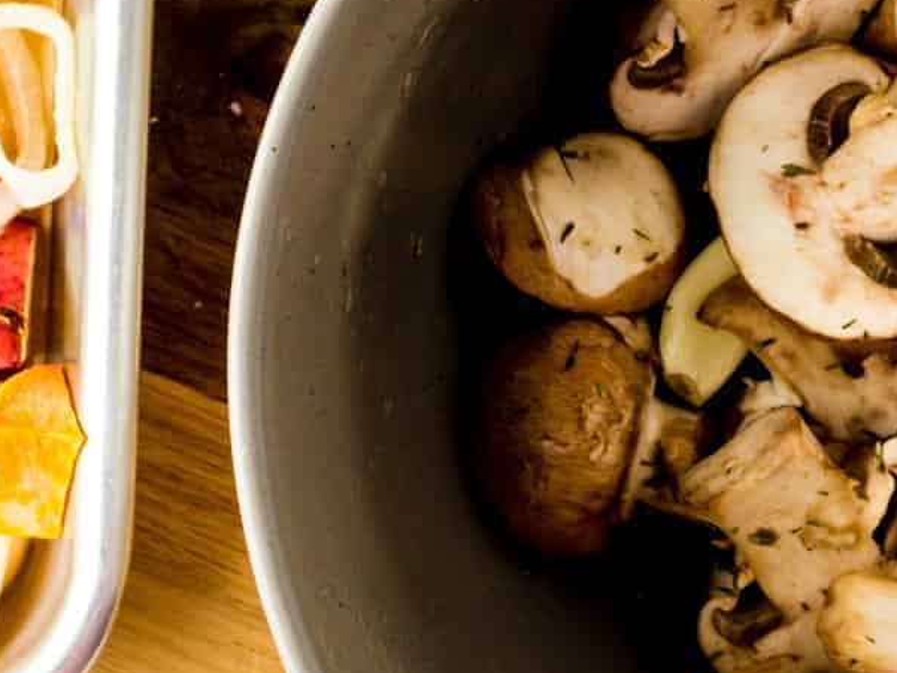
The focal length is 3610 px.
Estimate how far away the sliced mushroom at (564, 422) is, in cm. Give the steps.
Endpoints: (564, 319), (564, 557)
Actual span ≈ 3.4 cm
Span in the image = 557 − 319 = 238 px
Depth = focal length × actual span / span in the image = 3610 × 3.4 / 238 = 51.6 cm
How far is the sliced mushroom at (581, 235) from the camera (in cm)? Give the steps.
Endpoints: (477, 223), (685, 223)
Actual span ≈ 3.0 cm
Span in the image = 685 − 477 = 208 px
Depth = focal length × actual span / span in the image = 3610 × 3.0 / 208 = 52.1 cm
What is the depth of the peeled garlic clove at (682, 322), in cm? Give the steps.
Endpoints: (694, 259), (711, 400)
Actual span ≈ 2.1 cm
Span in the image = √((711 − 694)² + (400 − 259)²) = 142 px
Depth = focal length × actual span / span in the image = 3610 × 2.1 / 142 = 53.4 cm
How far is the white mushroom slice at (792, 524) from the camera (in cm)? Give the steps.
Endpoints: (745, 422), (873, 569)
Actual span ≈ 2.8 cm
Span in the image = √((873 − 745)² + (569 − 422)²) = 195 px
Depth = focal length × actual span / span in the image = 3610 × 2.8 / 195 = 51.8 cm
